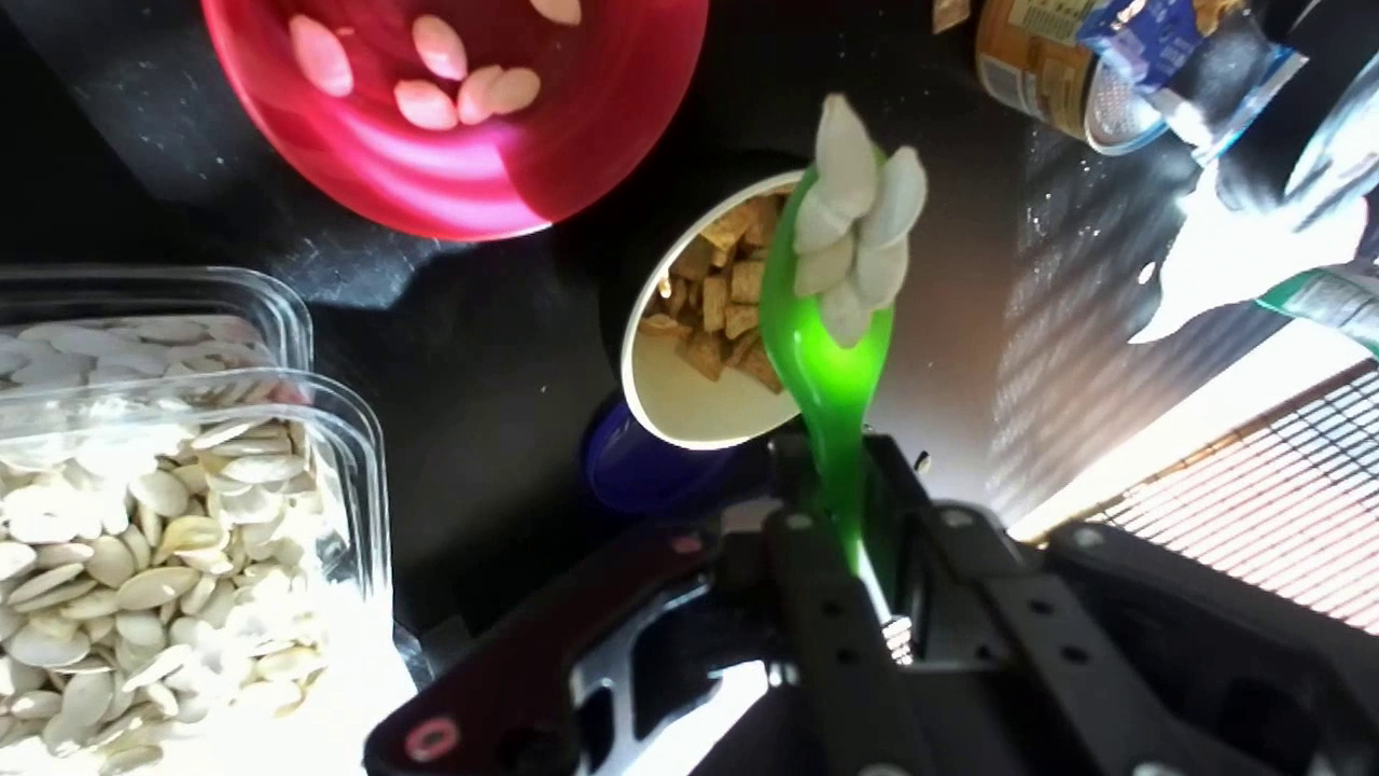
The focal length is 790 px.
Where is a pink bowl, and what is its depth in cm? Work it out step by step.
Pixel: (416, 183)
Edge pixels: (252, 121), (670, 121)
Apparent span = 670 - 252 = 418 px
Real span ≈ 10.8 cm
Distance = focal length * real span / apparent span = 790 * 10.8 / 418 = 20.4 cm
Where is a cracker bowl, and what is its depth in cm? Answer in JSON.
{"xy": [699, 425], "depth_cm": 30.5}
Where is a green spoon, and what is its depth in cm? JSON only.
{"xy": [831, 374], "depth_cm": 15.7}
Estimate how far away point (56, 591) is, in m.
0.23
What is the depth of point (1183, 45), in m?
0.28
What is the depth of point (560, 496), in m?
0.38
